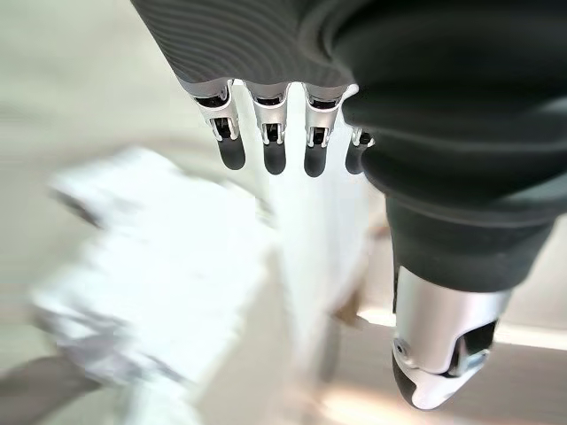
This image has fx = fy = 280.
Operator: Say the depth of point x=245, y=39.
[A] 0.103 metres
[B] 0.068 metres
[C] 0.156 metres
Robot: B
Operator: Point x=252, y=178 or point x=478, y=104: which one is farther away from the camera?
[A] point x=252, y=178
[B] point x=478, y=104
Robot: A
Operator: depth from camera for point x=156, y=141
[A] 0.212 metres
[B] 0.609 metres
[C] 0.359 metres
[D] 1.032 metres
Robot: C
